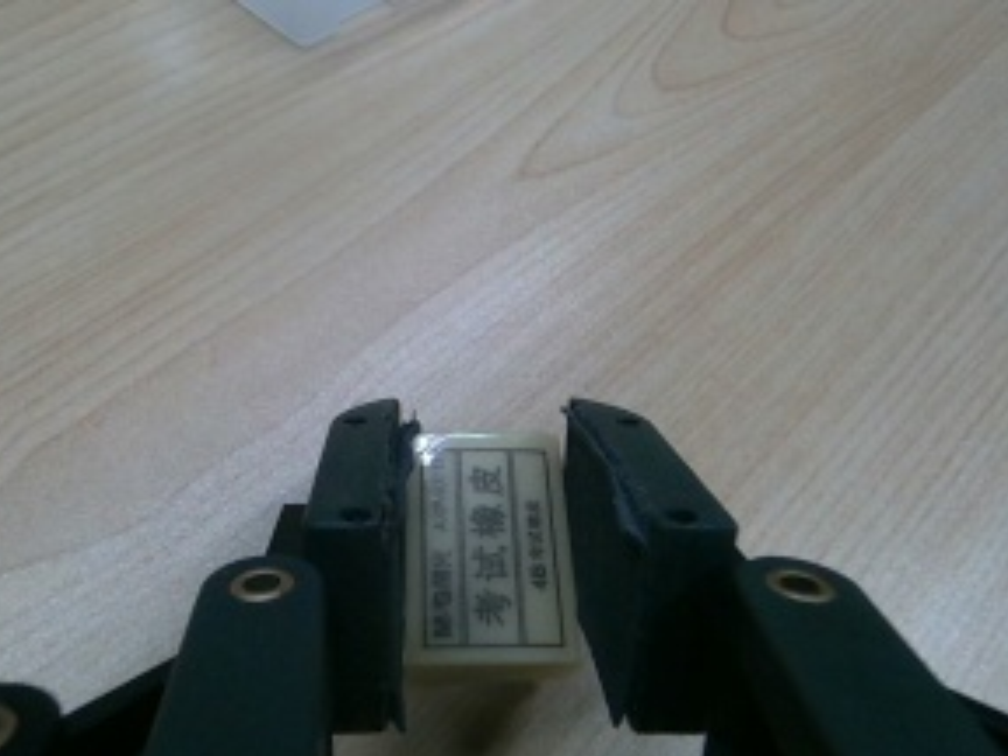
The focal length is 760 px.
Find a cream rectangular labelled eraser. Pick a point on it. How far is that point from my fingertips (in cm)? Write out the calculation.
Where the fingertips would meet: pixel (474, 470), depth ≈ 11.4 cm
Cream rectangular labelled eraser: pixel (488, 610), depth ≈ 8.8 cm
Ahead = object depth - fingertip depth = 8.8 - 11.4 = -2.6 cm
Right of the fingertips ≈ 0.0 cm
Down from the fingertips ≈ 1.5 cm
Total distance = sqrt(ahead^2 + right^2 + down^2) = sqrt((-2.6)^2 + 0.0^2 + 1.5^2) = 3.0 cm
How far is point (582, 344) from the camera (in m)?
0.137
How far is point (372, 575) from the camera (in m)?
0.074
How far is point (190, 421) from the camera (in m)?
0.126
